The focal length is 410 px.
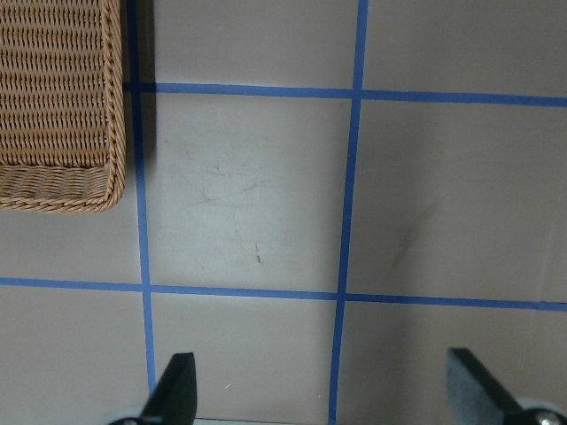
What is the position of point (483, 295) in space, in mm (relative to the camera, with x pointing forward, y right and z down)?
(493, 236, 101)

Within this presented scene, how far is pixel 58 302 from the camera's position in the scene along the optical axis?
51.3 centimetres

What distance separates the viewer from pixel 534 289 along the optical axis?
48.9 cm

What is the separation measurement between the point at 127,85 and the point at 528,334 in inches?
21.86

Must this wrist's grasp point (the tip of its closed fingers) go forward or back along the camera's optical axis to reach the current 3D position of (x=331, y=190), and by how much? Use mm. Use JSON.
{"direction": "forward", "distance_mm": 305}

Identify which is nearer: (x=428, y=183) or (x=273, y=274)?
(x=428, y=183)

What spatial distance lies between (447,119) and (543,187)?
0.14 meters

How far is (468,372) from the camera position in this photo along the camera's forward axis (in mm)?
127

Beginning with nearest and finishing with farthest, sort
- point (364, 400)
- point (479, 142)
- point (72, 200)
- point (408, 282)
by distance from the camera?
point (72, 200) → point (479, 142) → point (408, 282) → point (364, 400)

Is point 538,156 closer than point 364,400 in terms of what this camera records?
Yes

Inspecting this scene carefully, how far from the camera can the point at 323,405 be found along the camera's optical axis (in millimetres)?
541

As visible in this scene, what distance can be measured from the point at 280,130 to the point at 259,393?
0.34 metres

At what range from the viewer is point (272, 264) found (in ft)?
1.61

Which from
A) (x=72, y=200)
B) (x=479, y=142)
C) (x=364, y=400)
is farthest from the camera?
(x=364, y=400)

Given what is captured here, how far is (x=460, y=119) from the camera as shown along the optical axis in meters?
0.44

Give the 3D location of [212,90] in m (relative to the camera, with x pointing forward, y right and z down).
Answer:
(0.440, -0.081, -0.130)

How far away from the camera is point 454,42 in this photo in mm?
420

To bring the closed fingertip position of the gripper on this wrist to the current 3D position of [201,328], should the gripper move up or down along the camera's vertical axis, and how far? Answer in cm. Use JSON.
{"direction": "down", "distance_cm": 8.9}

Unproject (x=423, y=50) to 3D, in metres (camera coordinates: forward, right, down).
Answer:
(0.423, 0.141, -0.167)

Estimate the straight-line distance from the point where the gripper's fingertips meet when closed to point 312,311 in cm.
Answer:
35.1

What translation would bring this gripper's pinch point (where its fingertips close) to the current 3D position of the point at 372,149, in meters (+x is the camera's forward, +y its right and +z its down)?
(0.291, 0.082, -0.127)

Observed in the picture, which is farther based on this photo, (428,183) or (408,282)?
(408,282)

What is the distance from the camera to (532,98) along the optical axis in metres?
0.43

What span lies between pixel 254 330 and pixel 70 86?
13.80 inches

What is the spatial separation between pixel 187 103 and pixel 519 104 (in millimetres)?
355

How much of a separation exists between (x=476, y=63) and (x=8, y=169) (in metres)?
0.52

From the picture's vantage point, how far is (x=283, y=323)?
51.1 centimetres
